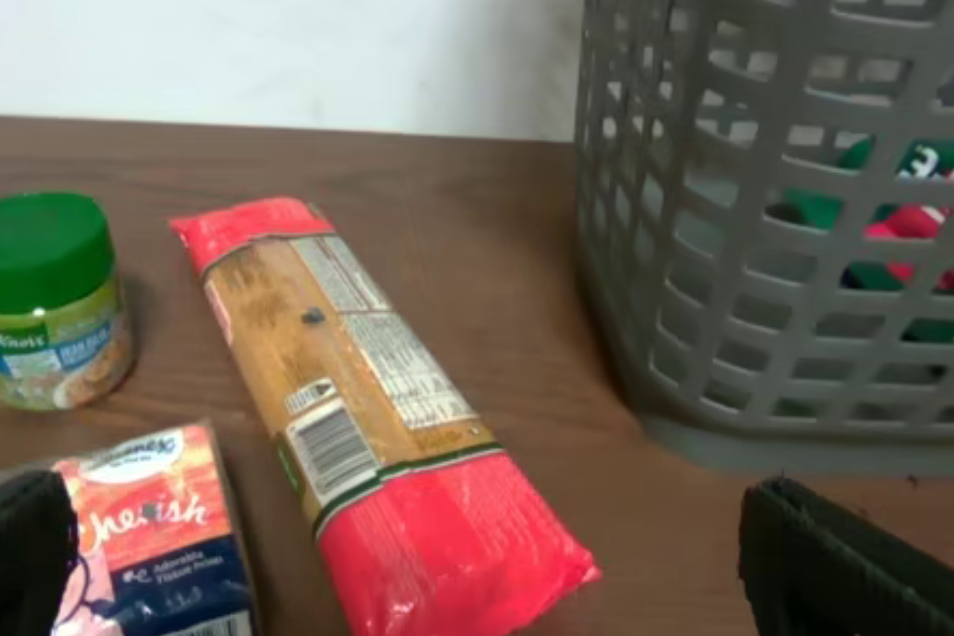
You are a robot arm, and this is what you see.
**Question:** If the container at (26, 244) were shoved to the right across the picture, would it head toward the middle or the edge?
**Answer:** The middle.

**Question:** Would pulling the long multicoloured tissue pack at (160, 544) toward the red pasta packet at (453, 555) mean dragging it to the right in the image?
**Answer:** Yes.

**Question:** A hand reaching in from which edge of the photo is less likely to knock the container at (26, 244), left or right?
**Answer:** Right.

**Question:** In the camera image, which way does the gripper travel when it goes straight from the red pasta packet at (453, 555) over to the long multicoloured tissue pack: left or right?
**Answer:** Left.

